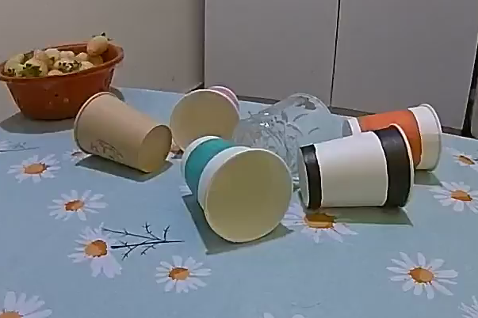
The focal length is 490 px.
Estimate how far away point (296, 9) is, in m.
1.62
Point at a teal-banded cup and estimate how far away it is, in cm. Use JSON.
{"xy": [239, 191], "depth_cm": 36.7}
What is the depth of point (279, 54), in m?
1.73
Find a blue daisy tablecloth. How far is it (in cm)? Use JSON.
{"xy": [301, 298], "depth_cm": 33.2}
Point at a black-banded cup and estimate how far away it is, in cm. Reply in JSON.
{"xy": [361, 169], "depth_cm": 40.3}
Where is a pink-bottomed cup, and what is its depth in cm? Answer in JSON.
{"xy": [204, 116], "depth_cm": 49.4}
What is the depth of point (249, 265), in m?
0.36
